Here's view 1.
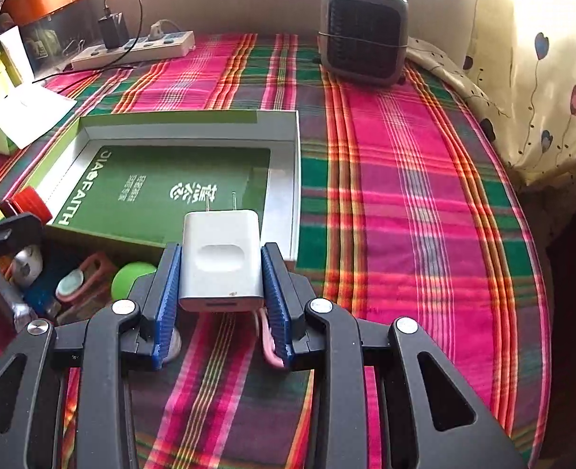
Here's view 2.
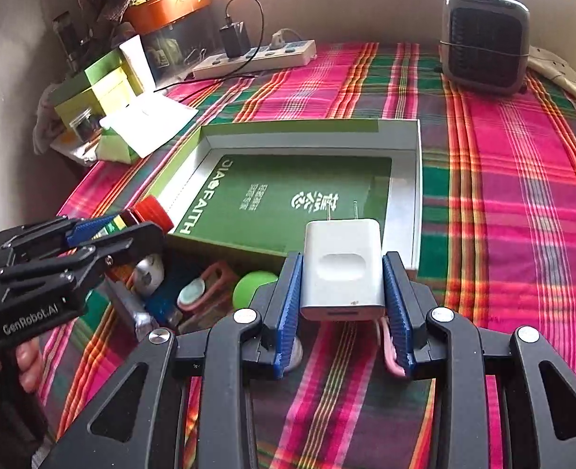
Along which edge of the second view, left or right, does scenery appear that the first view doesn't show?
Left.
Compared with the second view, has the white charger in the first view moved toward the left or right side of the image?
Left.
